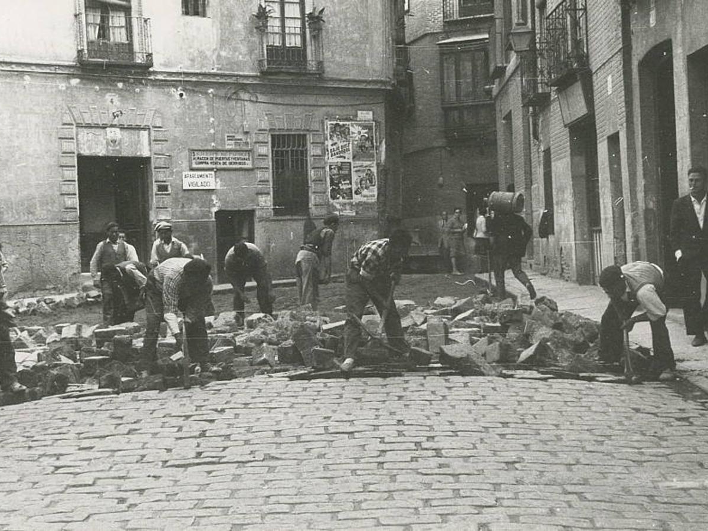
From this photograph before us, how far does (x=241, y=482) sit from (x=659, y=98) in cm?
951

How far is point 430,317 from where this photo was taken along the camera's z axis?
12160 millimetres

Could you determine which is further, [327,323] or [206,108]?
[206,108]

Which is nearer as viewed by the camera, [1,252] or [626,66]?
[626,66]

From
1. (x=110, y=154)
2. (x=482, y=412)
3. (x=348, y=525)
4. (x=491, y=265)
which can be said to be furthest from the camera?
(x=110, y=154)

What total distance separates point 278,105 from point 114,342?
50.9ft

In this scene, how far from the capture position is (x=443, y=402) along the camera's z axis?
7.85 m

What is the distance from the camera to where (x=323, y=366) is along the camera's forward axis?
31.8ft

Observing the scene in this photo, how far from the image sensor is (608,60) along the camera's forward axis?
1483cm

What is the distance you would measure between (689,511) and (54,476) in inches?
139

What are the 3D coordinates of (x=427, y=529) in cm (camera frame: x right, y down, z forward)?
(33, 120, 452)

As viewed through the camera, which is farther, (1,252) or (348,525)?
(1,252)

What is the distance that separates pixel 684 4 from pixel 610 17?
11.2 feet

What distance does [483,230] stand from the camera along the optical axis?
22.4 metres

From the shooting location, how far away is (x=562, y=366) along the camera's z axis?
31.1 ft

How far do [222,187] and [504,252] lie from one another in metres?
11.4

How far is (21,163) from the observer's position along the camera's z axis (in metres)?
22.0

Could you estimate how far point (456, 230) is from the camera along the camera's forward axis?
27.5m

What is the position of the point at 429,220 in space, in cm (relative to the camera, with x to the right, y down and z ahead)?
(264, -155, 3474)

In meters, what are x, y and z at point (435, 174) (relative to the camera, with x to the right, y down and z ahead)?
(2.82, -3.17, 34.74)

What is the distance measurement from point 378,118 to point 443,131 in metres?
8.09

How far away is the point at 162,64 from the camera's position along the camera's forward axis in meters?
23.7

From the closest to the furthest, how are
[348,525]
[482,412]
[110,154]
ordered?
1. [348,525]
2. [482,412]
3. [110,154]
